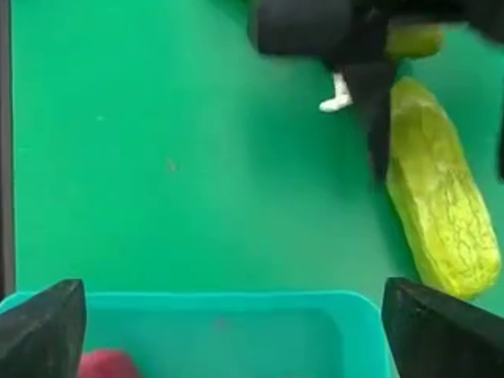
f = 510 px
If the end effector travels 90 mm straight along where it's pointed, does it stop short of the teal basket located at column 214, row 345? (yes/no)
yes
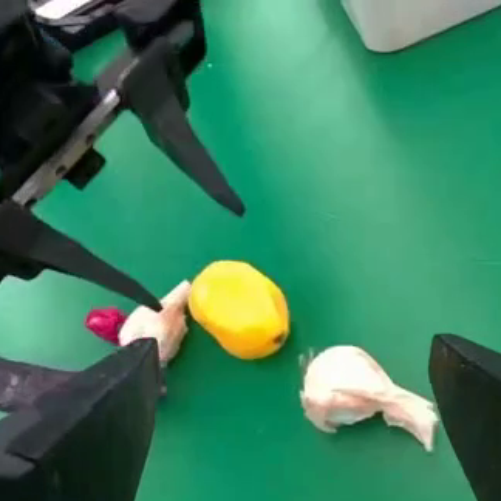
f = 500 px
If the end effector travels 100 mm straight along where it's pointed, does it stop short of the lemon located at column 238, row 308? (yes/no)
yes
